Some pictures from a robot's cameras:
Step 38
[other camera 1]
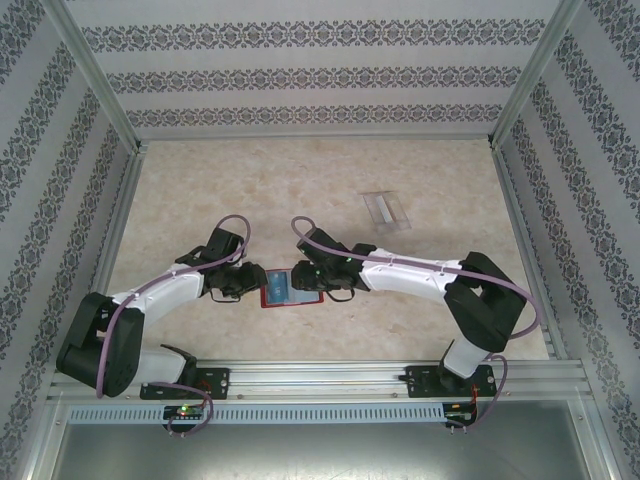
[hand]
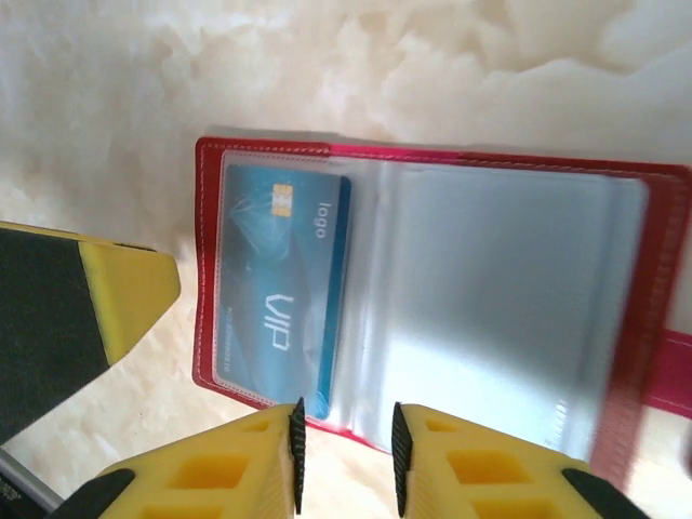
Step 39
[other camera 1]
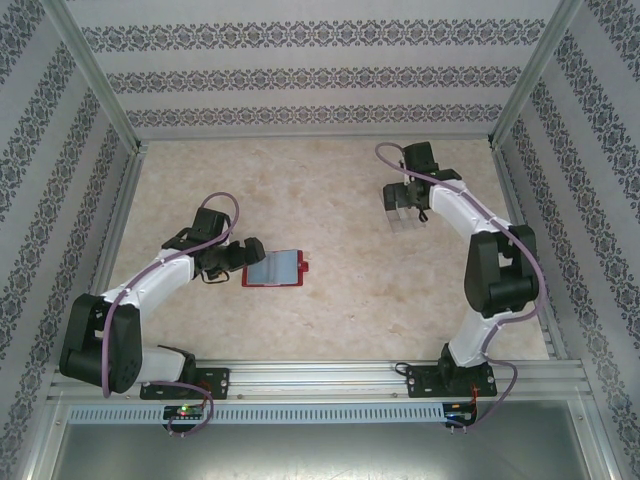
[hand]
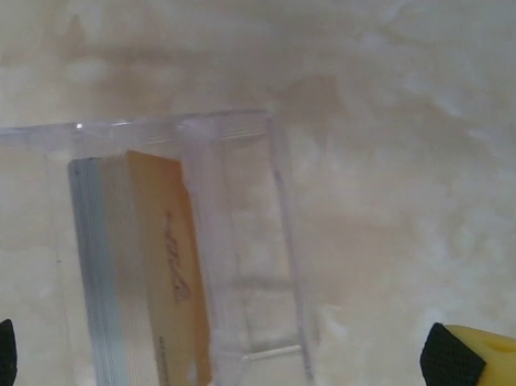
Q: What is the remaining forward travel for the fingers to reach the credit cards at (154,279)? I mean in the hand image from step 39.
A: 36 mm from the fingertips.
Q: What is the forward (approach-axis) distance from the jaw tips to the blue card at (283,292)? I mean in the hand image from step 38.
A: Estimated 65 mm.
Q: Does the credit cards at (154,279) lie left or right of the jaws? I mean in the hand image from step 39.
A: Left, that's it.
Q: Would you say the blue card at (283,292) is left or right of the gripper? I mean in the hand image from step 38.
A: Going by the photo, left.
